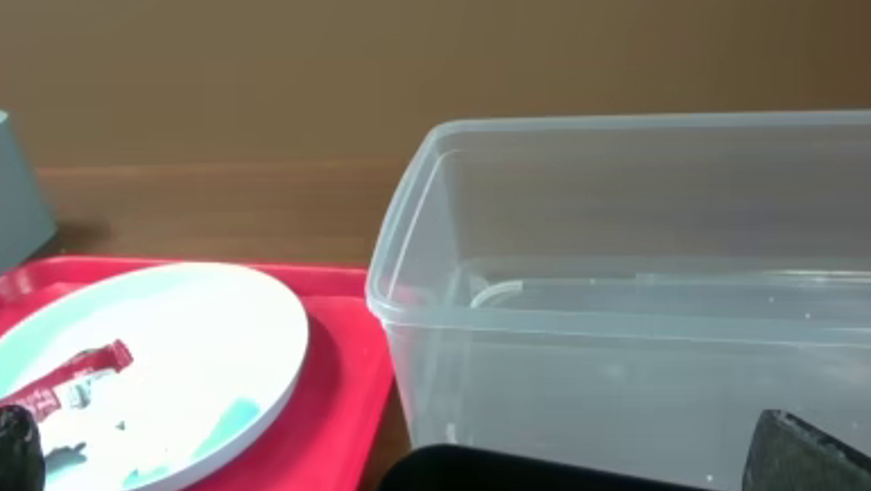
The red wrapper at (55, 392) is on the left or the right of the end effector?
Answer:
left
Hey, is the plate at (207, 320) within 50cm of your fingertips right now?
Answer:
yep
What is the projected distance from the fingertips to the red wrapper at (55, 392) along the approach direction?
Answer:
21.0cm
